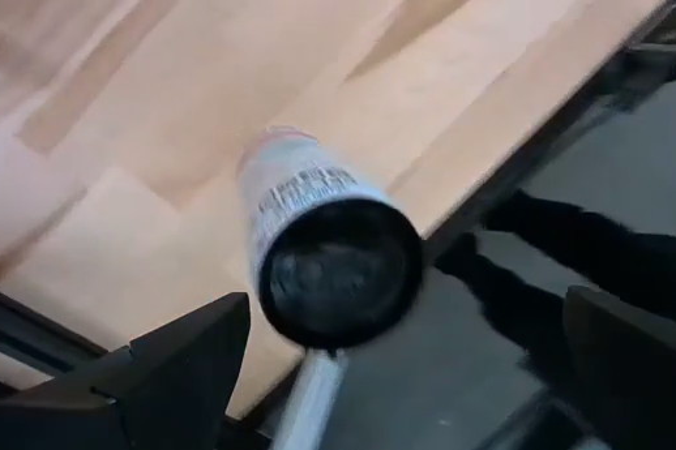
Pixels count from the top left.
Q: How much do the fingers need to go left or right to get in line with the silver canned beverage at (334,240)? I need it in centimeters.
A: Left 2 cm
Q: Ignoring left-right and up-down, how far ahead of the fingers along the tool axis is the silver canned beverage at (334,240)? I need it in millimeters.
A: 26 mm
